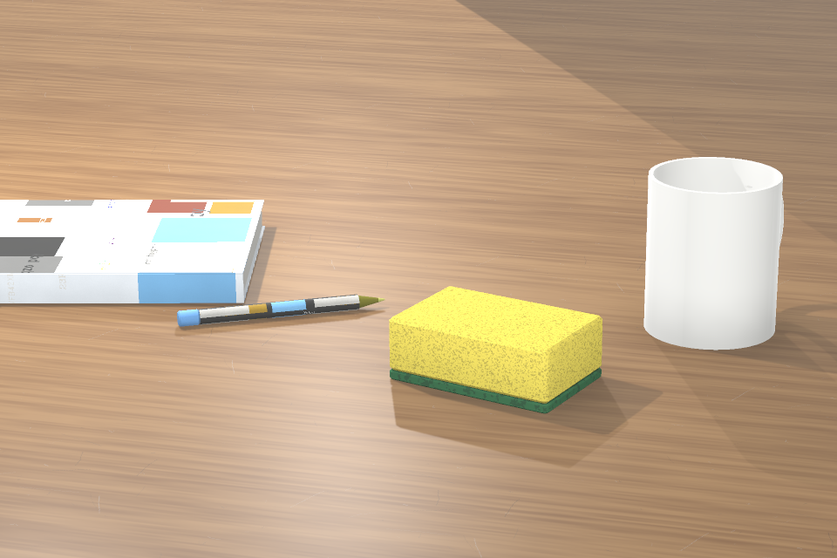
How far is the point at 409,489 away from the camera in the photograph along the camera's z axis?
44.37 inches

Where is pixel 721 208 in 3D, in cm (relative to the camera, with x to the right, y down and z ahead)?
(18.7, -4.3, 129.3)

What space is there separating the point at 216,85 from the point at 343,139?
0.239 meters

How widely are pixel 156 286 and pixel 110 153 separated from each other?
39.2 centimetres

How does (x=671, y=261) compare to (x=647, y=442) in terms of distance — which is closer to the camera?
(x=647, y=442)

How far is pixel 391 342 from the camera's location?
4.167ft

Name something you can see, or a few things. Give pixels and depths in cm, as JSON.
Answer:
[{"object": "mug", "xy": [712, 252], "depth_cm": 130.3}]

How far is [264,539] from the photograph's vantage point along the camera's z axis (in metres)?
1.071

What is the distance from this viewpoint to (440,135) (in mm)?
1822

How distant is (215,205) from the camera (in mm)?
1554

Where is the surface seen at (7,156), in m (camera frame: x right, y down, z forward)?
(-0.347, -0.104, 1.767)

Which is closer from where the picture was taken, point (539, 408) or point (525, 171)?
point (539, 408)

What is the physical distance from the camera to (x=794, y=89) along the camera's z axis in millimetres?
1973

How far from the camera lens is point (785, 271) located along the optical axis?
4.817 feet

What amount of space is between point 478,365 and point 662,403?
0.111 metres

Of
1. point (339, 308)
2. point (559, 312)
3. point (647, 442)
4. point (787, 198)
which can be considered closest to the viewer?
point (647, 442)

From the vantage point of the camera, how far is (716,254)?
4.275 ft

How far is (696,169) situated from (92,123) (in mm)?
692
